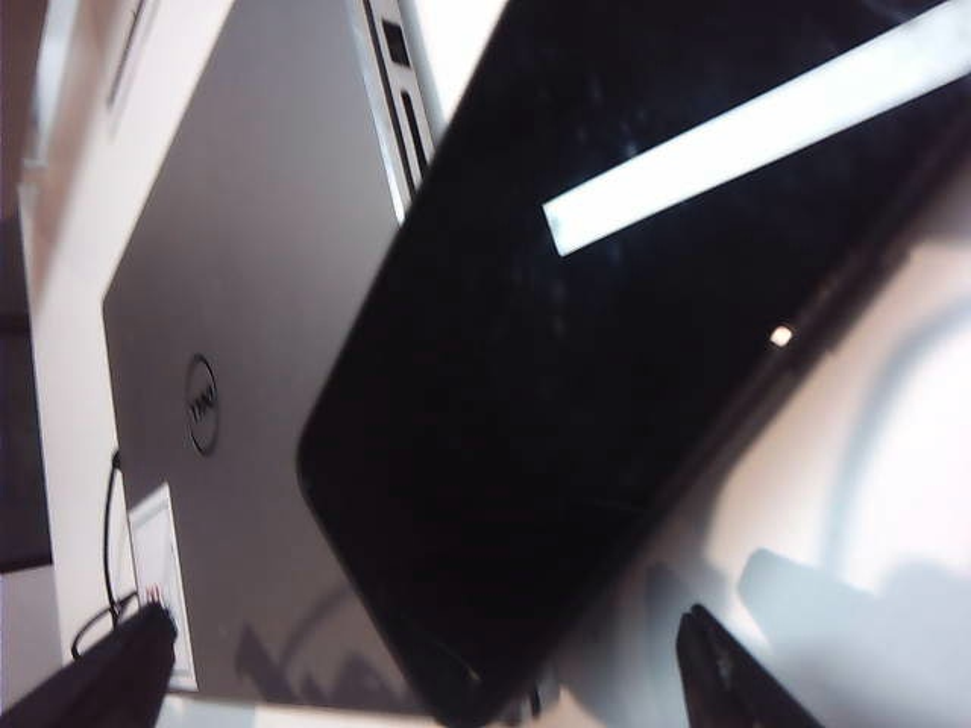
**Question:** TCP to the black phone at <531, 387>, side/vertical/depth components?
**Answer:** right by 0.6 inches; up by 0.5 inches; forward by 1.6 inches

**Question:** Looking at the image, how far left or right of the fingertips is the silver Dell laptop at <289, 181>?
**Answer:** left by 2.2 inches

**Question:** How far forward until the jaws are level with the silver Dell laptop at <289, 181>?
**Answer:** about 5.6 inches

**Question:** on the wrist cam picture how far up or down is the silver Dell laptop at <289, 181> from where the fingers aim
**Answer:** up by 0.8 inches

